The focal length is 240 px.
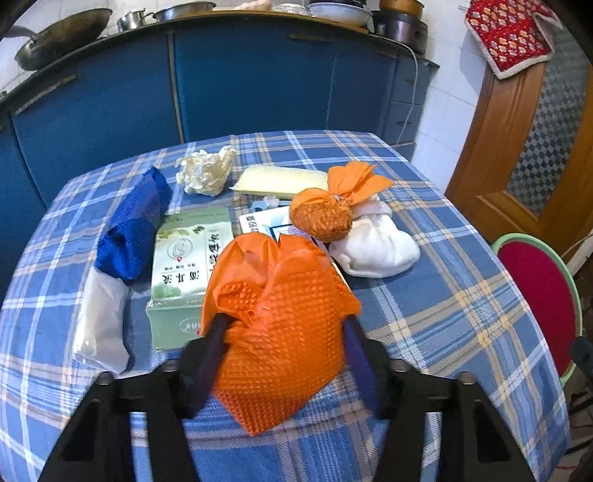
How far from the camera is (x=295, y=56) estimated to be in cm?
51.0

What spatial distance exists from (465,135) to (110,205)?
1439 mm

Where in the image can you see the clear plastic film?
(98,328)

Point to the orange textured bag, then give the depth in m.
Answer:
(281,316), 0.095 m

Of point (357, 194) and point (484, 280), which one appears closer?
point (357, 194)

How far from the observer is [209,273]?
133 mm

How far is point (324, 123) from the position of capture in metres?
0.74

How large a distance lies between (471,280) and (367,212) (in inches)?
4.63

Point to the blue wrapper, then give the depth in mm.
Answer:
[134, 231], 127 mm

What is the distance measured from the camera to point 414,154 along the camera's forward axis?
49.71 inches

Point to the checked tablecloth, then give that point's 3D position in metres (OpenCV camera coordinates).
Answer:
(448, 301), at (0.118, 0.044, 0.153)

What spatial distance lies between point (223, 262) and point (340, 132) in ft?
1.14

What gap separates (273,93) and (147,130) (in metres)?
0.33

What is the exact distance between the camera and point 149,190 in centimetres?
14.1

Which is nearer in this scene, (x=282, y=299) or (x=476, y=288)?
(x=282, y=299)

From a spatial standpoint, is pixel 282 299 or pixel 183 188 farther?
pixel 183 188

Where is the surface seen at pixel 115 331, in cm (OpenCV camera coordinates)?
(-10.8, 5.2, 10.5)

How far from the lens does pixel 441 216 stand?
0.23 metres

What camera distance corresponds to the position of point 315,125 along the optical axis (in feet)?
2.36

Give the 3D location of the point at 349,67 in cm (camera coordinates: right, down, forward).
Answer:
(18.0, -57.6, 63.1)

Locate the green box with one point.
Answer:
(184, 270)

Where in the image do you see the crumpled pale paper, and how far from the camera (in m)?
(205, 172), 0.197 m

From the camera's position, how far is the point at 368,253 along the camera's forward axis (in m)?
0.14
